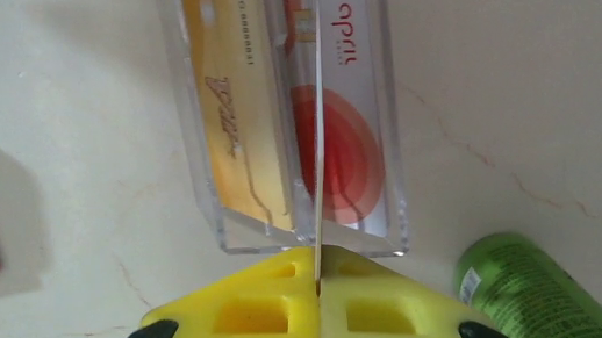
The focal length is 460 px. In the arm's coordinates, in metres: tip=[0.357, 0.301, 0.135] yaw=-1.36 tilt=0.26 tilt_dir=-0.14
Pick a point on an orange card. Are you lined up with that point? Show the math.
Orange card: pixel (227, 95)
Spot straight below the gripper: (300, 161)
Gap right in the picture ≈ -0.026 m
Gap up in the picture ≈ 0.020 m
Picture right, in the arm's axes = (cos(yaw), sin(yaw)) = (cos(-1.36), sin(-1.36)) = (0.209, -0.978)
Picture up, in the arm's axes = (-sin(yaw), cos(yaw)) = (0.978, 0.209)
Move = gap right × picture right + gap up × picture up = -0.026 × (0.209, -0.978) + 0.020 × (0.978, 0.209) = (0.014, 0.030) m
Target = tip + move = (0.357, 0.301) + (0.014, 0.030) = (0.371, 0.331) m
Distance to move = √(0.014² + 0.030²) = 0.033 m
Lined up (within 0.02 m)? 0.033 ≥ 0.02, so no
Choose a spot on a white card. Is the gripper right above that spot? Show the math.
White card: pixel (353, 117)
Spot straight below the gripper: (300, 161)
Gap right in the picture ≈ 0.017 m
Gap up in the picture ≈ 0.017 m
Picture right, in the arm's axes = (cos(yaw), sin(yaw)) = (cos(-1.36), sin(-1.36)) = (0.209, -0.978)
Picture up, in the arm's axes = (-sin(yaw), cos(yaw)) = (0.978, 0.209)
Move = gap right × picture right + gap up × picture up = 0.017 × (0.209, -0.978) + 0.017 × (0.978, 0.209) = (0.020, -0.013) m
Target = tip + move = (0.357, 0.301) + (0.020, -0.013) = (0.377, 0.288) m
Distance to move = √(0.020² + (-0.013)²) = 0.024 m
Lined up (within 0.02 m)? 0.024 ≥ 0.02, so no
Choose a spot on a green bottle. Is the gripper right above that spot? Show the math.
Green bottle: pixel (546, 316)
Spot straight below the gripper: (300, 161)
Gap right in the picture ≈ 0.092 m
Gap up in the picture ≈ -0.062 m
Picture right, in the arm's axes = (cos(yaw), sin(yaw)) = (cos(-1.36), sin(-1.36)) = (0.209, -0.978)
Picture up, in the arm's axes = (-sin(yaw), cos(yaw)) = (0.978, 0.209)
Move = gap right × picture right + gap up × picture up = 0.092 × (0.209, -0.978) + (-0.062) × (0.978, 0.209) = (-0.041, -0.103) m
Target = tip + move = (0.357, 0.301) + (-0.041, -0.103) = (0.316, 0.198) m
Distance to move = √((-0.041)² + (-0.103)²) = 0.111 m
Lined up (within 0.02 m)? 0.111 ≥ 0.02, so no
